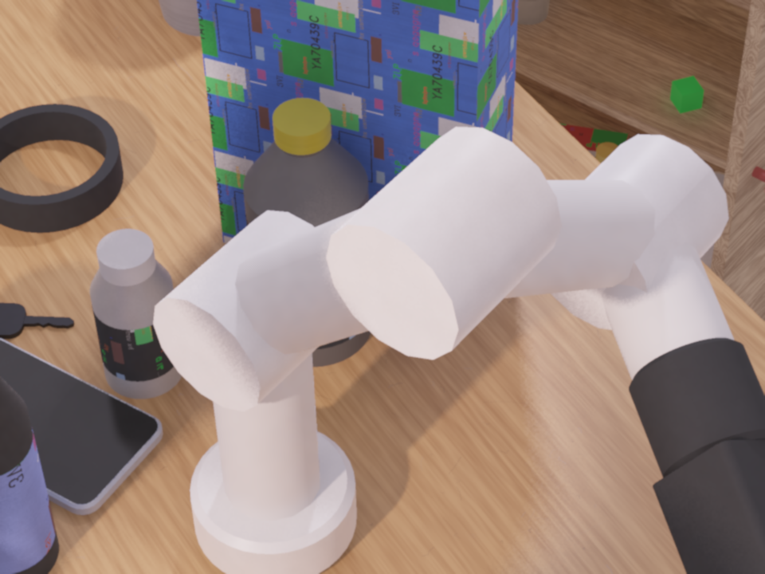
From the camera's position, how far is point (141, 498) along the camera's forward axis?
1.027 meters

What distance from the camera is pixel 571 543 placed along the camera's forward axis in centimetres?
100.2

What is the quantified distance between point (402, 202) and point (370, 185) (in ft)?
1.100

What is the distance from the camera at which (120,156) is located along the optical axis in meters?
1.191

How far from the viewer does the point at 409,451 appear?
3.432 ft

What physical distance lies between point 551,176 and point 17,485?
1.367 ft

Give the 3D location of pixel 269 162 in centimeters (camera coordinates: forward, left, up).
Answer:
(101.2, 5.9, 6.5)

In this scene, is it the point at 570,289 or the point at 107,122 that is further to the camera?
the point at 107,122

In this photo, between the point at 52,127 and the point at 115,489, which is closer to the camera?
the point at 115,489

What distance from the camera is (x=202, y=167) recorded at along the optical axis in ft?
3.952

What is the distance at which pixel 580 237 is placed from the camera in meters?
0.813

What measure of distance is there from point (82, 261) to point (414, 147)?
0.764ft

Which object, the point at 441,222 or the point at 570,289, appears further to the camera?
the point at 570,289

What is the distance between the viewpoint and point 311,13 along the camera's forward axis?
100.0 cm

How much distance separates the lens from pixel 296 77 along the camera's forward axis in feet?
3.403

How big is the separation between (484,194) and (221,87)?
1.153ft

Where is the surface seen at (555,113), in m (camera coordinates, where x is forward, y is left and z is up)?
(2.635, -0.237, 0.237)
